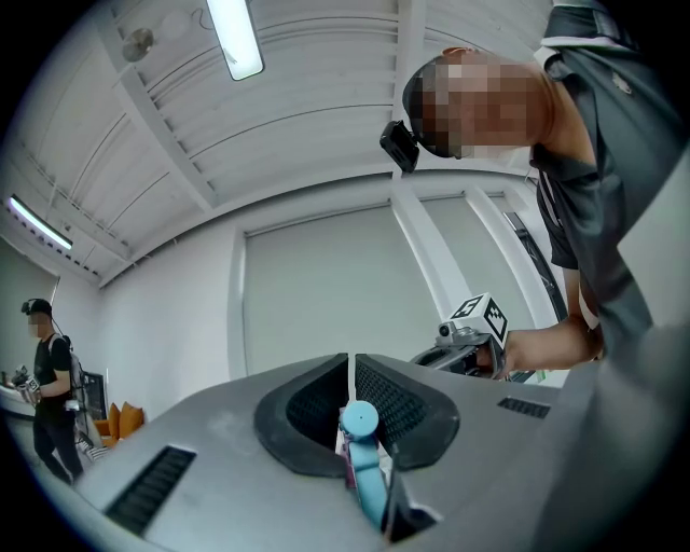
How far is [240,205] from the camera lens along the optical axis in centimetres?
132.6

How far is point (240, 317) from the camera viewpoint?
3.828ft

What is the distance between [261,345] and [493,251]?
7.439 ft

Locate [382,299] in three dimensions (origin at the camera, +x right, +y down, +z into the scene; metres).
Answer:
(0.265, 0.177, 1.196)

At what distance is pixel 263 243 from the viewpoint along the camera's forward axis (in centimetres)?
147.6

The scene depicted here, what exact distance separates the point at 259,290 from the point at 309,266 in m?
0.48

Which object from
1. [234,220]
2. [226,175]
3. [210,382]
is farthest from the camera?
[234,220]

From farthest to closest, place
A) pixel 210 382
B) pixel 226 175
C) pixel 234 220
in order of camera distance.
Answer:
pixel 234 220 > pixel 226 175 > pixel 210 382

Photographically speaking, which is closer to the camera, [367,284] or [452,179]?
[367,284]

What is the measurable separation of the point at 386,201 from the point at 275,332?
1593mm

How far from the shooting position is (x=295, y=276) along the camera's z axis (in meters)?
1.31

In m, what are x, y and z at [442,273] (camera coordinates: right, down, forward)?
(0.684, -0.016, 1.067)

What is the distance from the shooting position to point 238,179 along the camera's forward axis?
1260 millimetres

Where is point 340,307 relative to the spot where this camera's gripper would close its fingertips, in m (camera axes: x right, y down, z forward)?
(-0.057, 0.185, 1.076)

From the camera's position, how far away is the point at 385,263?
131.2 cm

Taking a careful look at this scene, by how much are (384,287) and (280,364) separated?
3.152 feet

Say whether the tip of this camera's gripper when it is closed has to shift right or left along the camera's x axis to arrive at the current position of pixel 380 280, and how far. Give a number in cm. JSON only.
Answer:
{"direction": "right", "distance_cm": 25.2}

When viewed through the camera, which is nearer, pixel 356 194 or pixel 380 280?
pixel 380 280

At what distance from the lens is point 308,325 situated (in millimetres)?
1145

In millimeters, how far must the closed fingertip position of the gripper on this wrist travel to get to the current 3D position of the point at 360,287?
1136

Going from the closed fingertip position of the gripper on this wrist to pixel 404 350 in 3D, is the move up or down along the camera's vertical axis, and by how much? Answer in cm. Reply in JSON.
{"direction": "down", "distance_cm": 47.1}

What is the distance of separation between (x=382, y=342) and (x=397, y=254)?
2.353 feet

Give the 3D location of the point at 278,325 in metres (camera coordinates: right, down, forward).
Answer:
(-0.517, 0.377, 1.155)

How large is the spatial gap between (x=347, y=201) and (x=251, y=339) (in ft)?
4.88

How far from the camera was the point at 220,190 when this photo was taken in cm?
128.0

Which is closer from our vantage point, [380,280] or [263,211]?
[380,280]

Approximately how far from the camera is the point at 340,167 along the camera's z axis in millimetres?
1334
